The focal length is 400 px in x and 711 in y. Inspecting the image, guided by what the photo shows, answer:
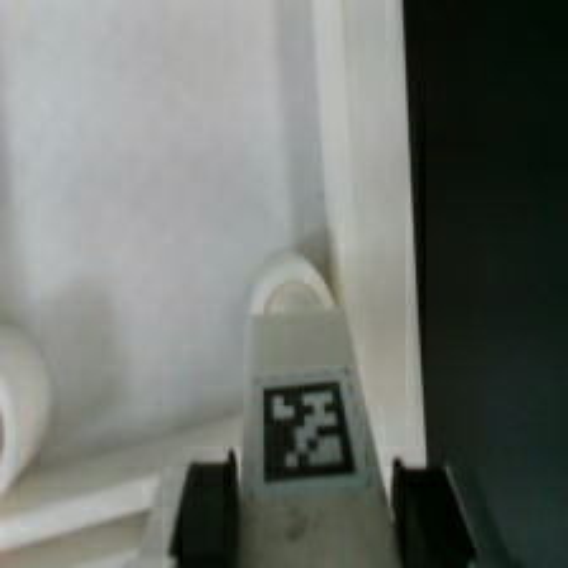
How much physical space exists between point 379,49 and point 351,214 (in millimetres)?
33

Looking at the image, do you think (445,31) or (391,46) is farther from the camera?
(445,31)

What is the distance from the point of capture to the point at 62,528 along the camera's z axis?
14.5cm

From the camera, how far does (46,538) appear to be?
147 millimetres

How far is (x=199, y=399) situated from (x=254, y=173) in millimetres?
58

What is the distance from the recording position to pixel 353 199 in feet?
0.462

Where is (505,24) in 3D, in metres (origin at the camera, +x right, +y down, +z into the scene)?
(0.091, -0.060, 0.167)

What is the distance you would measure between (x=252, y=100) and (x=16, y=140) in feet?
0.301

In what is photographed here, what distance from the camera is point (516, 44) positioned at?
0.168 meters

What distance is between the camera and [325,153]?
0.160 meters

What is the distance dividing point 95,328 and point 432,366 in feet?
0.467

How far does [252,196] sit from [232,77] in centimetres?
2.8

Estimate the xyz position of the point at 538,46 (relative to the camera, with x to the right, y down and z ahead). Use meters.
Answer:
(0.106, -0.055, 0.169)

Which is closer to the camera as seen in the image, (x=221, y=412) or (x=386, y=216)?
(x=386, y=216)

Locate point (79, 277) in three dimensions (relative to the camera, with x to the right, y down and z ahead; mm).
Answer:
(-83, 0, 161)

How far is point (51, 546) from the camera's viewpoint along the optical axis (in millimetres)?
151

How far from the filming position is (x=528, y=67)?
6.67 inches

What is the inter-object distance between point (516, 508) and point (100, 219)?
0.637ft

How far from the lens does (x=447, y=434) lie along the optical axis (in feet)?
0.586

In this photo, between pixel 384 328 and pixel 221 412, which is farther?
pixel 221 412

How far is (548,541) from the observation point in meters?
0.185
